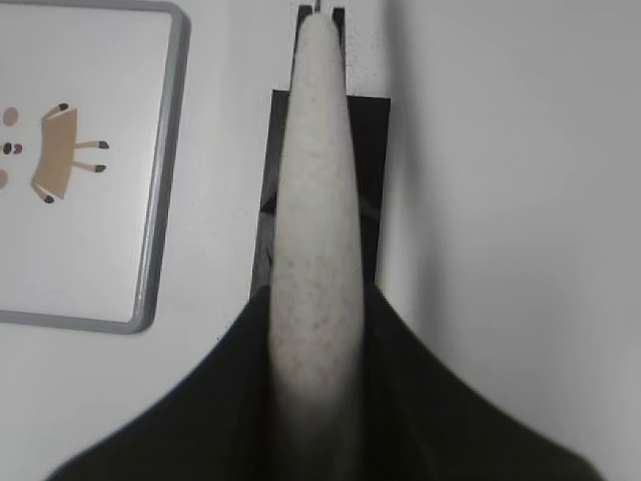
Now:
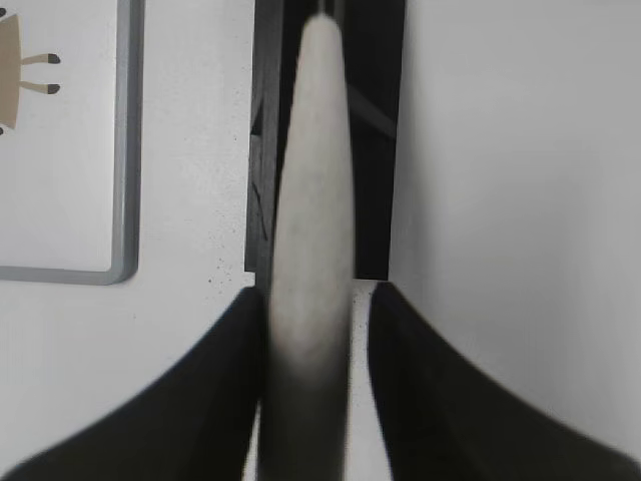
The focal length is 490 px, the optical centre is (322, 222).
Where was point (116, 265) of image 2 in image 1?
[137, 316]
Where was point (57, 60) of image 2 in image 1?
[106, 146]
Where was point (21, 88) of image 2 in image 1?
[73, 166]
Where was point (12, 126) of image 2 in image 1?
[61, 196]
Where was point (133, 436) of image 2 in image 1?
on the gripper
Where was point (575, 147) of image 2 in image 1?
[522, 234]
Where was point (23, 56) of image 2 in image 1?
[78, 141]
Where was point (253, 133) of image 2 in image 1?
[263, 211]
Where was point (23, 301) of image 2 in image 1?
[50, 346]
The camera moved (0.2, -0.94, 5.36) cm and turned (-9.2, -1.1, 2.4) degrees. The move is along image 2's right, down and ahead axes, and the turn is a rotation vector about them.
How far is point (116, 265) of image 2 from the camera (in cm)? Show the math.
In image 1: (137, 316)
Lens distortion: small
With the camera's turn undone = (137, 316) rotated by (9.2, 1.1, -2.4) degrees = (153, 243)
Shift in x = 153 - 116 = 37 px
Pixels from centre = 153 - 322 = -169 px
Depth = (focal length · move right - pixels from centre · move ahead) / shift = (490 · 0.2 - (-169) · 5.36) / 37 = (98 - (-905.84)) / 37 = 1003.84 / 37 = 27.1 cm
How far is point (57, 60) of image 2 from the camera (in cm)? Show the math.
In image 1: (106, 146)
Lens distortion: small
With the camera's turn undone = (106, 146) rotated by (9.2, 1.1, -2.4) degrees = (105, 73)
Shift in x = 105 - 57 = 48 px
Pixels from centre = 105 - 322 = -217 px
Depth = (focal length · move right - pixels from centre · move ahead) / shift = (490 · 0.2 - (-217) · 5.36) / 48 = (98 - (-1163.12)) / 48 = 1261.12 / 48 = 26.3 cm
